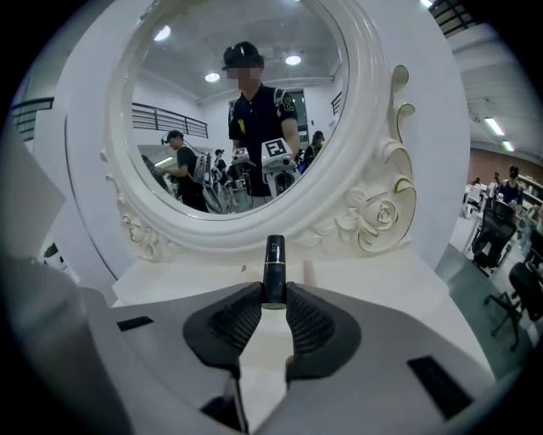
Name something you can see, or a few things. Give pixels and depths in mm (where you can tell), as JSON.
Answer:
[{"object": "oval mirror", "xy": [238, 110]}, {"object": "dark lipstick tube", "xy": [274, 269], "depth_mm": 113}]

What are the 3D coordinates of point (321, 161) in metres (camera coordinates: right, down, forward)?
(0.065, -0.082, 0.167)

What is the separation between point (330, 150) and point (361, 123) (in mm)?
58

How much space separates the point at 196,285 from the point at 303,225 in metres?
0.230

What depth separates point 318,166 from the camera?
6.57 inches

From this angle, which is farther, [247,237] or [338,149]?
[247,237]

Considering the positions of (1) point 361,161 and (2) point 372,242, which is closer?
(1) point 361,161

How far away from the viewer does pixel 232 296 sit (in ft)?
0.249

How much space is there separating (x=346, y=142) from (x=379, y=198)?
3.81 inches

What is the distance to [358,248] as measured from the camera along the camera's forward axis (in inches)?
8.20

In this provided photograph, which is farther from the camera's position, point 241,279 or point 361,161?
point 241,279

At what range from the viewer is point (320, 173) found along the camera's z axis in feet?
0.521

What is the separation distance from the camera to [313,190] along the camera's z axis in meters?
0.162

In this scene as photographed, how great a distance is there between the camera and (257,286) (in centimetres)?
10.0

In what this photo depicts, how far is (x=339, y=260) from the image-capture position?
8.84 inches

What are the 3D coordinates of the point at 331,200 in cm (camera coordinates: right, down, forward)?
(7.6, -2.5, 16.7)

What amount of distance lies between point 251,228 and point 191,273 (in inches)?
7.53

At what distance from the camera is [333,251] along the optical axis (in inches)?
8.56
